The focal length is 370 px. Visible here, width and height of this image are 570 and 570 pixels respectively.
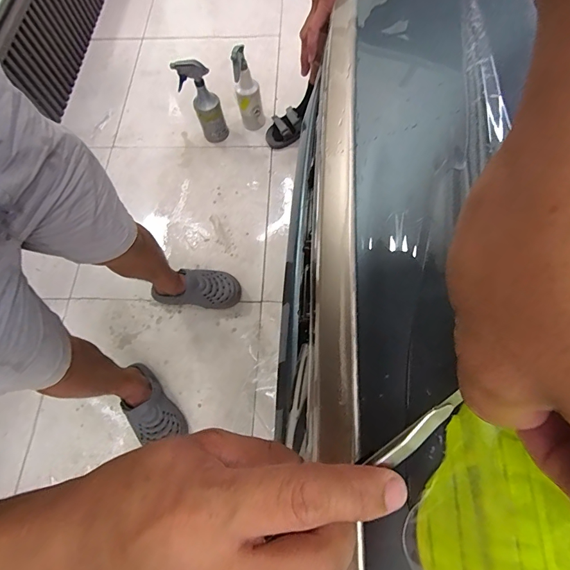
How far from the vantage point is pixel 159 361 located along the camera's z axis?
111.1cm

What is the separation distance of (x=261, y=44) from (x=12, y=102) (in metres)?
1.388

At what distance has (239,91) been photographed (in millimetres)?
1257

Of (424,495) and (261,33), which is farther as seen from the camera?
(261,33)

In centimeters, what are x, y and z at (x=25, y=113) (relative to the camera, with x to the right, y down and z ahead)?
(-35.4, -23.4, 51.1)

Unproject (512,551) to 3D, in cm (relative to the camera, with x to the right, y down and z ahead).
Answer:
(8.0, 9.4, 13.0)

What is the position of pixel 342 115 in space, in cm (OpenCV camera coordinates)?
(4.3, -12.8, 27.3)

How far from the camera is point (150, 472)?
146mm

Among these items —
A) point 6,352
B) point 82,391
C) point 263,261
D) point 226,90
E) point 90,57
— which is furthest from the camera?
point 90,57

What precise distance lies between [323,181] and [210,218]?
1.014 m

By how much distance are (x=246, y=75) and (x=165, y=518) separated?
4.499 feet

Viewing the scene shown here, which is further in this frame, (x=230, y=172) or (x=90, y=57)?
(x=90, y=57)

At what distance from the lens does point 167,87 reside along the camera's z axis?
1.565 m

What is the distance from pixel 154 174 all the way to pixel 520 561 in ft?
4.753

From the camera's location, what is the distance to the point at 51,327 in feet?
2.012

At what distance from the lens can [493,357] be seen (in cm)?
7.7

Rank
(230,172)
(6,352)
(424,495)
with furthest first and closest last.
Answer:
1. (230,172)
2. (6,352)
3. (424,495)

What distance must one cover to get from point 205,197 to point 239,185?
0.395ft

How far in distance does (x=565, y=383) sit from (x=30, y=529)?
20.0cm

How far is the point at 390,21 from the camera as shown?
1.968 feet

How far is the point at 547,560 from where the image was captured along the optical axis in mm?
123

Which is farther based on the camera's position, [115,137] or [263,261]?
[115,137]

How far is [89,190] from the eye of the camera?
1.991 feet
